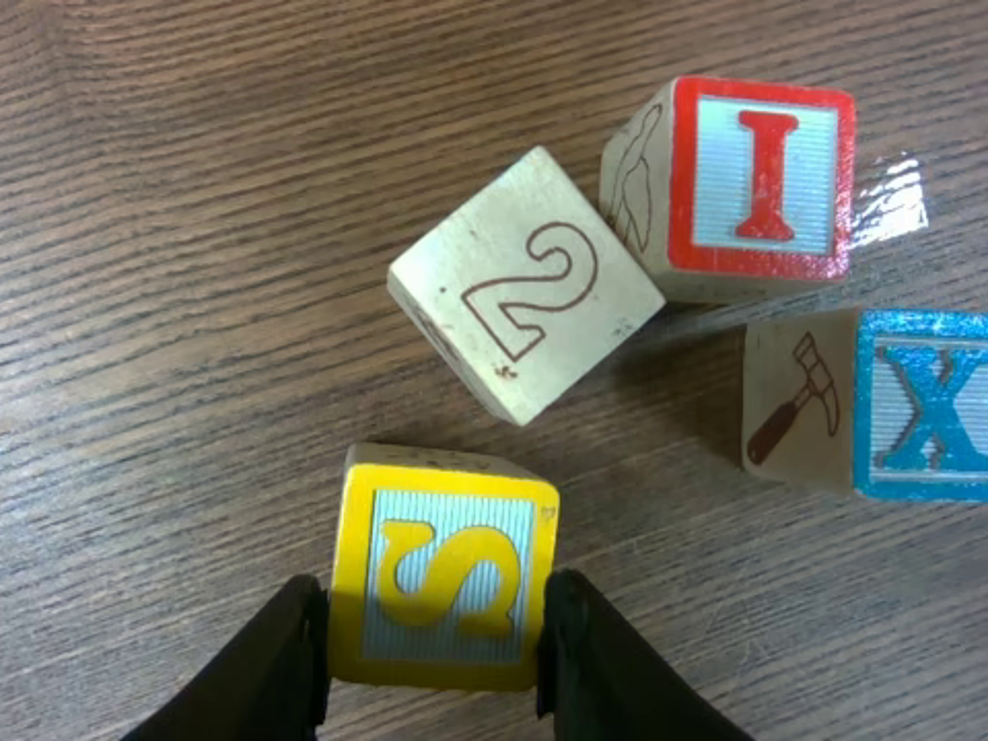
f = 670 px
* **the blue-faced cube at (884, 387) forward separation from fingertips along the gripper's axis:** 1.9 centimeters
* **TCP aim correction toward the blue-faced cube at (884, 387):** right 6.8 centimeters, up 2.5 centimeters
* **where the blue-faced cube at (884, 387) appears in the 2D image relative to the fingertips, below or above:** above
